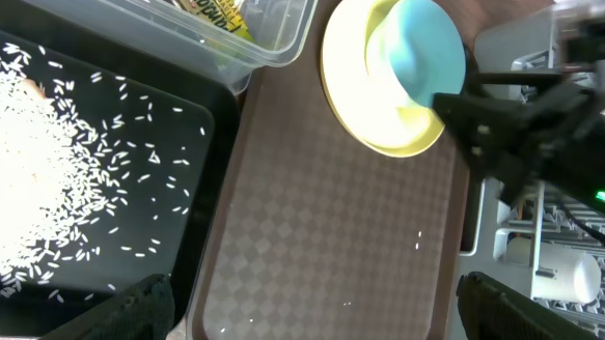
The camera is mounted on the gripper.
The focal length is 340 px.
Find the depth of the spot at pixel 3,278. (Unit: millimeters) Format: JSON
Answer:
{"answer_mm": 223}
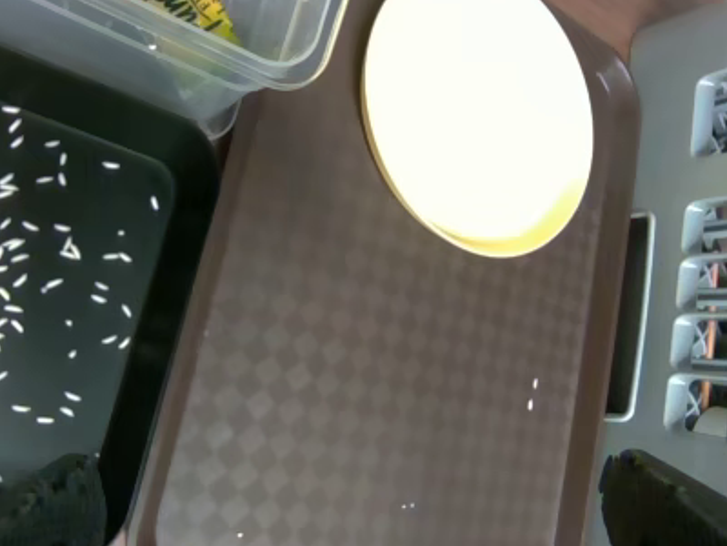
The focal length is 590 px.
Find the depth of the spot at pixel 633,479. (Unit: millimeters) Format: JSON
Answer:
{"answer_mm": 86}
